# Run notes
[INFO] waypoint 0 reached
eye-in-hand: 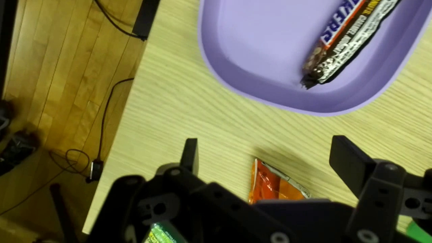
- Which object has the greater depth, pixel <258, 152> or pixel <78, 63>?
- pixel <78, 63>
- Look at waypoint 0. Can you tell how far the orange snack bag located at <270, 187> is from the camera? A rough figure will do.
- roughly 27 cm
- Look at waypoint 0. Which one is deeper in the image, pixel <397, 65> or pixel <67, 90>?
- pixel <67, 90>
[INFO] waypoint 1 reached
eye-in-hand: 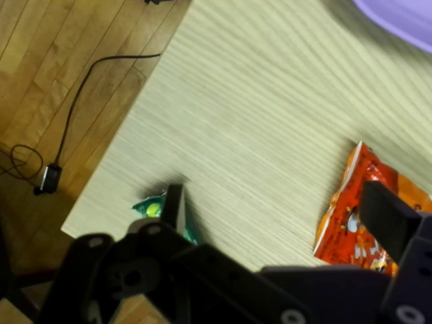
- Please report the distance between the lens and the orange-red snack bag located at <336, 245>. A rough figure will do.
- roughly 29 cm
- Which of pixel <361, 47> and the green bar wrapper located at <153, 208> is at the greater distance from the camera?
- the green bar wrapper located at <153, 208>
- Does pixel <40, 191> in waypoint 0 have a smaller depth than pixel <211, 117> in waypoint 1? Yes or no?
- no
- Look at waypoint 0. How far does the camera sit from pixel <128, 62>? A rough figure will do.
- roughly 105 cm
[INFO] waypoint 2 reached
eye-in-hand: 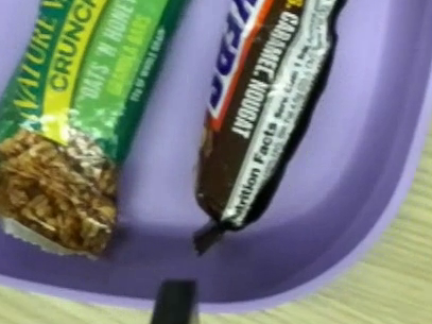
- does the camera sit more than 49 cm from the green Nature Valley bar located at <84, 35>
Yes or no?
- no
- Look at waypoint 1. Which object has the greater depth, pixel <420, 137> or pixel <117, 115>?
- pixel <117, 115>
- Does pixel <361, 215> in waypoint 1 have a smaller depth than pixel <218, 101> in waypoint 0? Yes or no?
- yes
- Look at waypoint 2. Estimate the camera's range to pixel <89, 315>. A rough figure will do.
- roughly 28 cm
